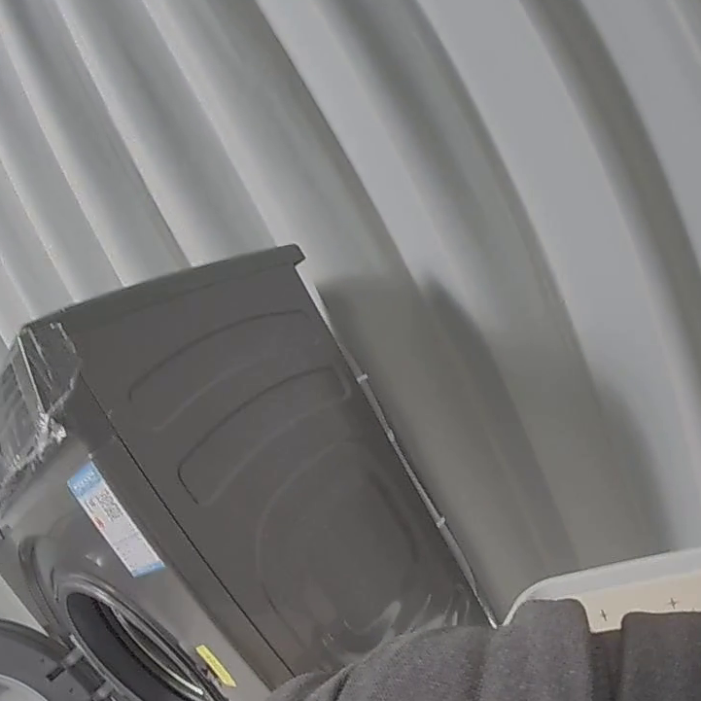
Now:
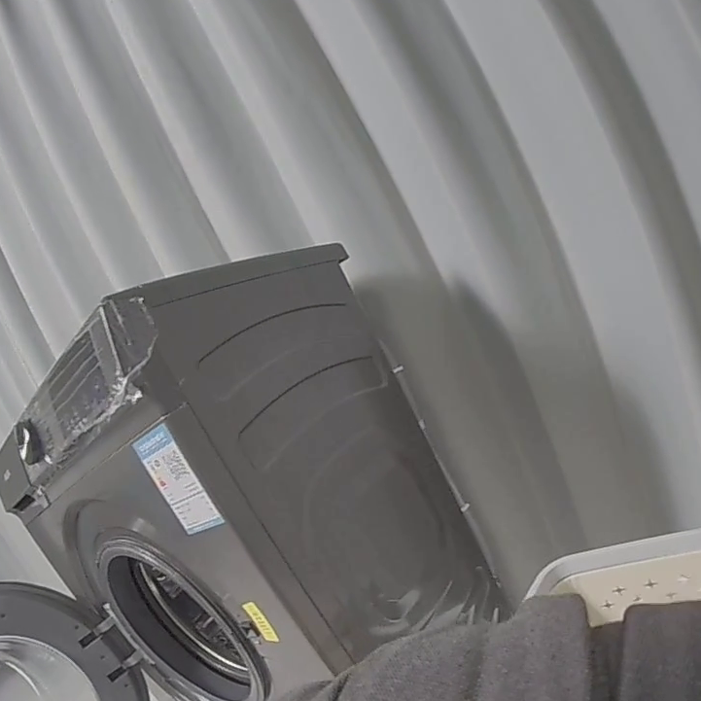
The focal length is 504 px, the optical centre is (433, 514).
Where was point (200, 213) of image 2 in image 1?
[158, 218]
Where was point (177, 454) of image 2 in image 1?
[109, 493]
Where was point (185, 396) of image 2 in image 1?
[115, 429]
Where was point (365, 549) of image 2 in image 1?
[328, 580]
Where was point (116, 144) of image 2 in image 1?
[70, 150]
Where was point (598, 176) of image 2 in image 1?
[573, 162]
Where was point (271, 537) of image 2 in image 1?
[220, 576]
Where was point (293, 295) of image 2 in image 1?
[242, 304]
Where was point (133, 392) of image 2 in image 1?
[57, 429]
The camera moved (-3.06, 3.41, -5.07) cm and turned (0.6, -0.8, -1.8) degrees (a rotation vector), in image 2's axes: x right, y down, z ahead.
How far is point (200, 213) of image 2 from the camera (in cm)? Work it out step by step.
Same point in image 1: (158, 218)
Lens distortion: too large to triangulate
Depth ≈ 94.2 cm
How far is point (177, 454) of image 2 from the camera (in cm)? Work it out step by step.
Same point in image 1: (109, 493)
Lens distortion: too large to triangulate
Depth ≈ 44.9 cm
